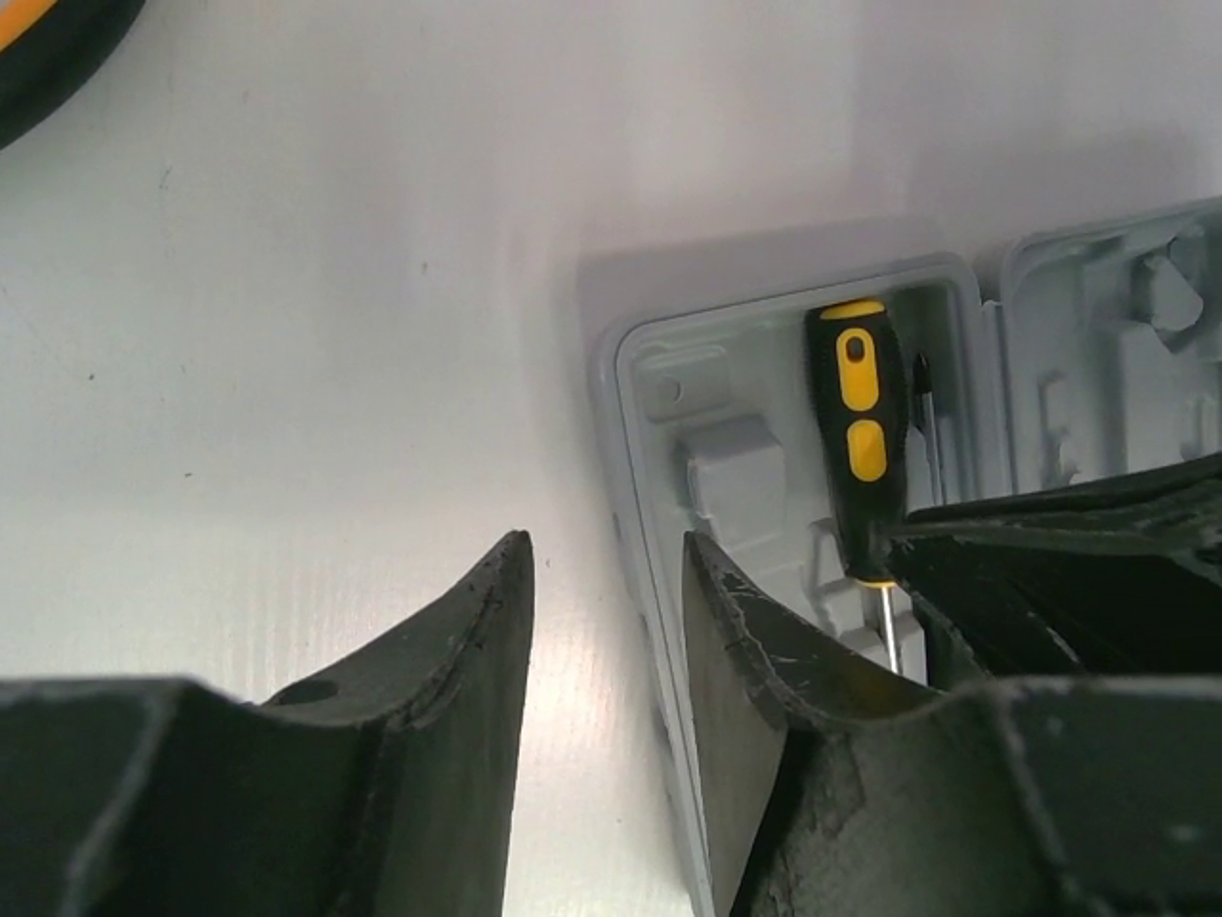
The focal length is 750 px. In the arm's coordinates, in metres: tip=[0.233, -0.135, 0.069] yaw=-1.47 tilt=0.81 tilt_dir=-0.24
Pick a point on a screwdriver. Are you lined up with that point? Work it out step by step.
Screwdriver: at (854, 362)
Going straight down, the gripper lands at: (535, 502)
Gap right in the image ≈ 0.084 m
Gap up in the image ≈ 0.038 m
Image right, in the arm's axes = (cos(yaw), sin(yaw)) = (cos(-1.47), sin(-1.47)) = (0.101, -0.995)
Image up, in the arm's axes = (-sin(yaw), cos(yaw)) = (0.995, 0.101)
Move = gap right × image right + gap up × image up = 0.084 × (0.101, -0.995) + 0.038 × (0.995, 0.101) = (0.046, -0.080) m
Goal = tip + move = (0.233, -0.135) + (0.046, -0.080) = (0.279, -0.215) m
Distance to move = √(0.046² + (-0.080)²) = 0.092 m
Lined up (within 0.02 m)? 0.092 ≥ 0.02, so no
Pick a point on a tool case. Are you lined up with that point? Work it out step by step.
Tool case: at (1075, 348)
Going straight down, the gripper lands at: (535, 502)
Gap right in the image ≈ 0.183 m
Gap up in the image ≈ 0.042 m
Image right, in the arm's axes = (cos(yaw), sin(yaw)) = (cos(-1.47), sin(-1.47)) = (0.101, -0.995)
Image up, in the arm's axes = (-sin(yaw), cos(yaw)) = (0.995, 0.101)
Move = gap right × image right + gap up × image up = 0.183 × (0.101, -0.995) + 0.042 × (0.995, 0.101) = (0.060, -0.178) m
Goal = tip + move = (0.233, -0.135) + (0.060, -0.178) = (0.293, -0.313) m
Distance to move = √(0.060² + (-0.178)²) = 0.188 m
Lined up (within 0.02 m)? 0.188 ≥ 0.02, so no
